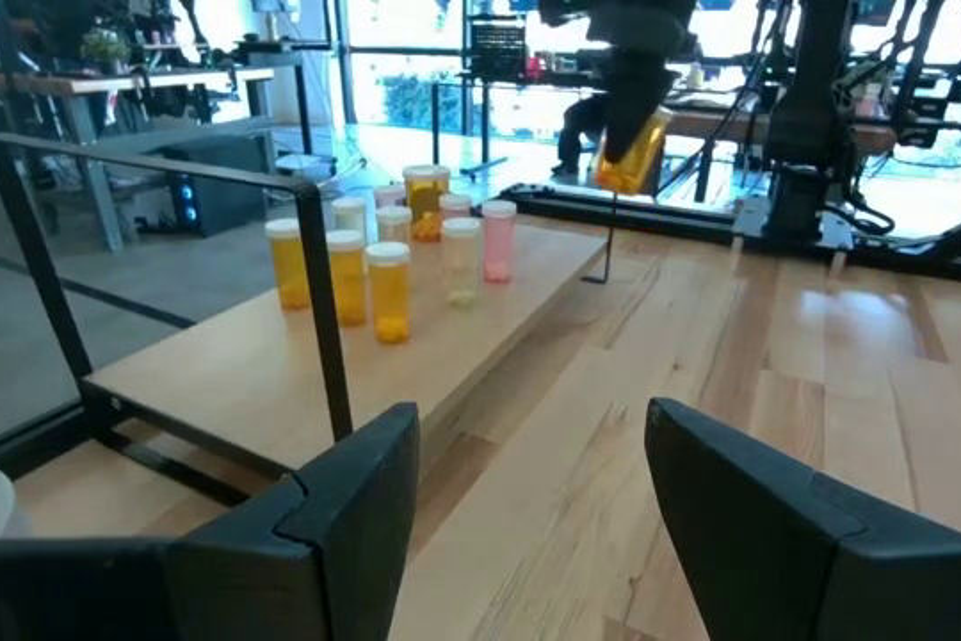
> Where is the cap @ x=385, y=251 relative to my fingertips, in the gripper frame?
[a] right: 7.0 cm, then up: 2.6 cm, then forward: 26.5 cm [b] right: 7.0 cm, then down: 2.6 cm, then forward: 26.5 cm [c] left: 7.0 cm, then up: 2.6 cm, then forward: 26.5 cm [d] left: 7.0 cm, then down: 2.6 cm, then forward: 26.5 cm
[d]
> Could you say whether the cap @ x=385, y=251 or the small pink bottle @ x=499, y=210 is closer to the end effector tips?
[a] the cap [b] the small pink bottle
[a]
